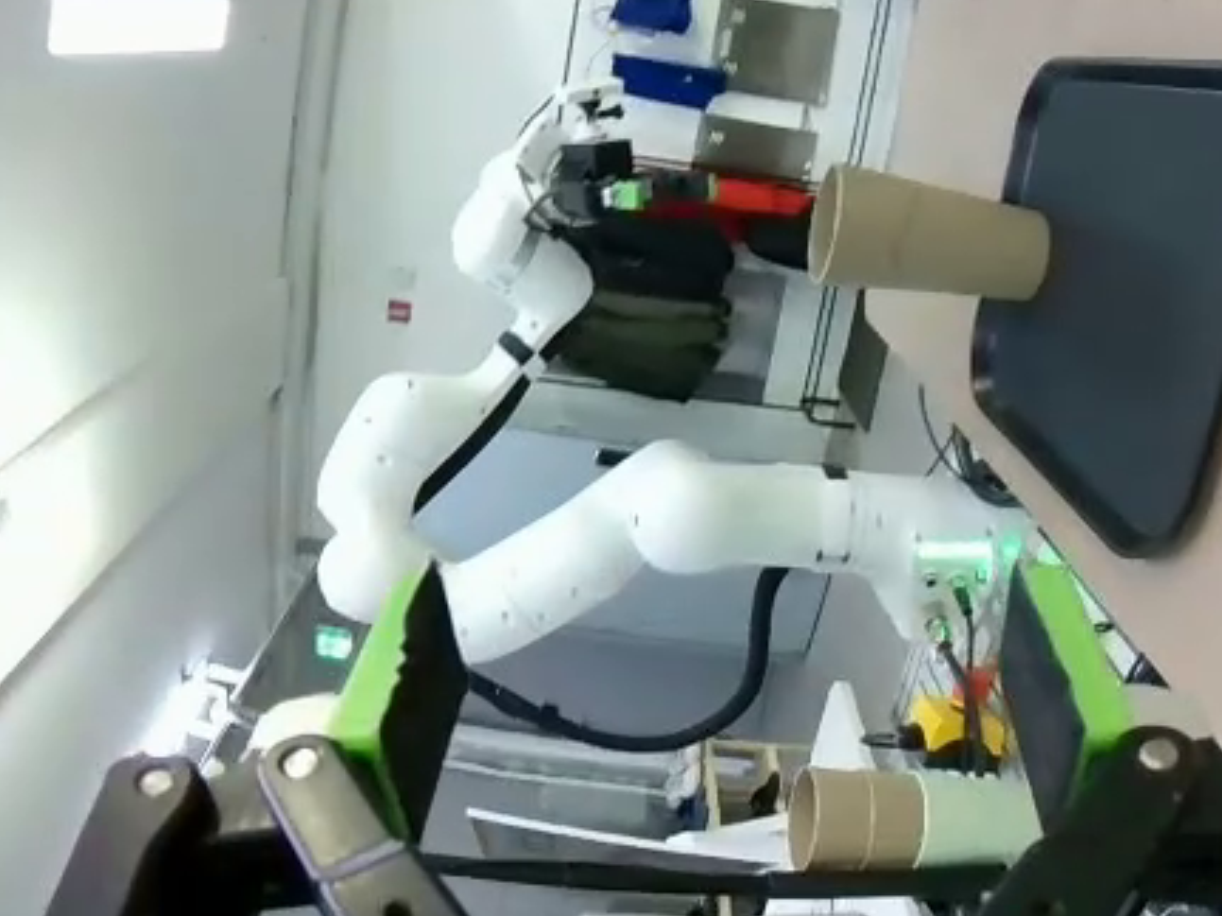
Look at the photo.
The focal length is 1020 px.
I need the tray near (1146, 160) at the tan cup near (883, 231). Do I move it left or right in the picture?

left

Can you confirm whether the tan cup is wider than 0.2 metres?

No

